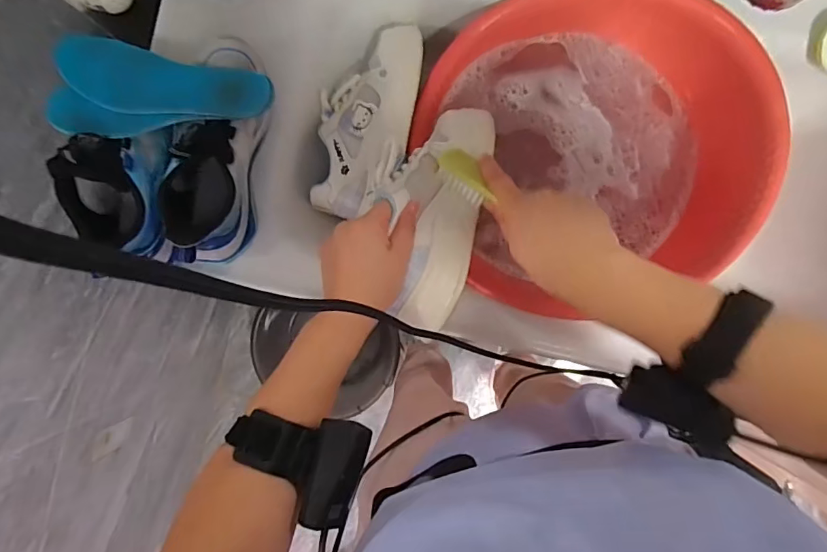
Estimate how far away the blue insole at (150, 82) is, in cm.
46.5
